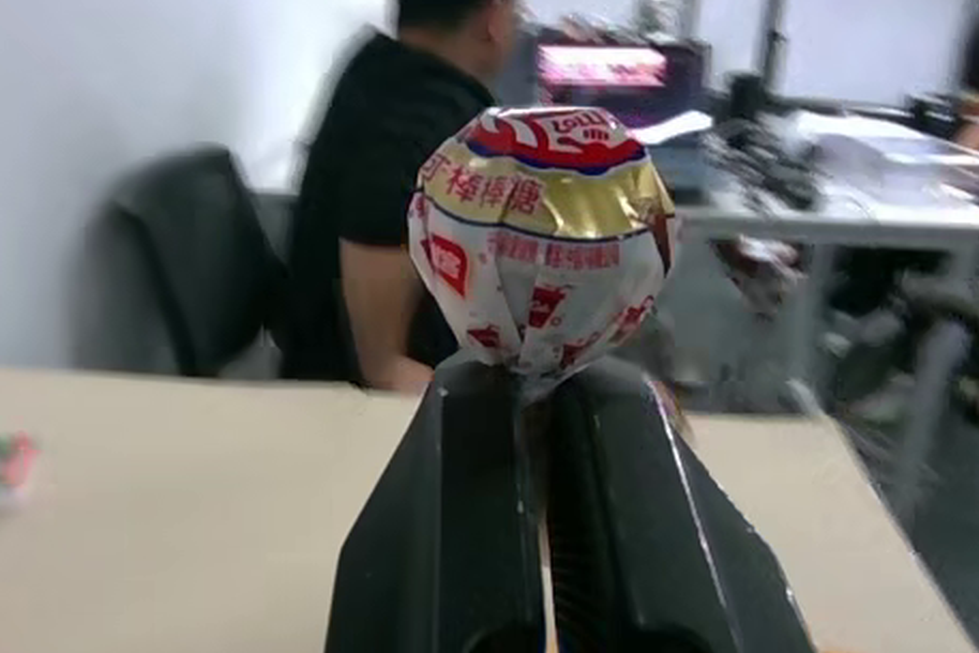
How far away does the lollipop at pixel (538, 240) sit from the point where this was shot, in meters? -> 0.078 m
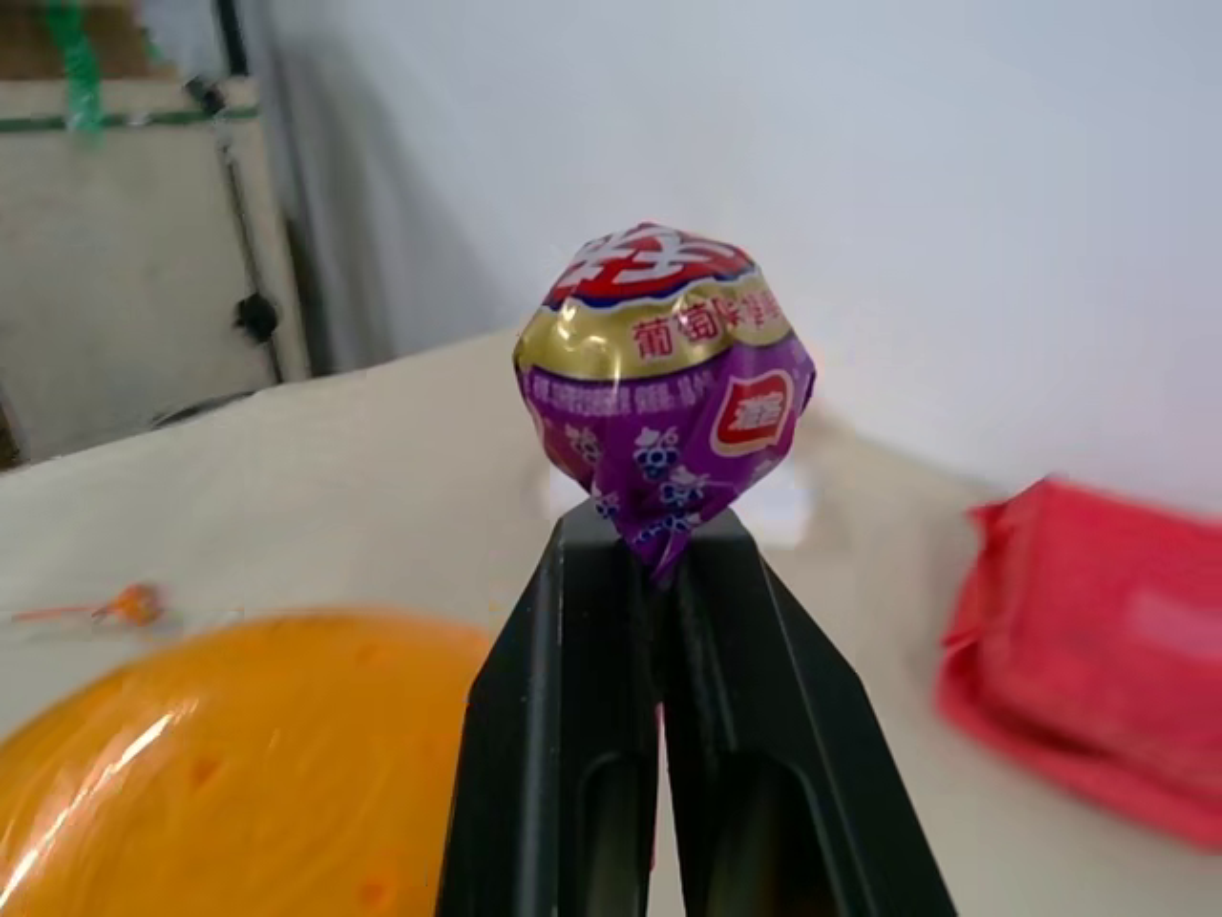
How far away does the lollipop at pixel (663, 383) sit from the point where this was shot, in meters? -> 0.070 m
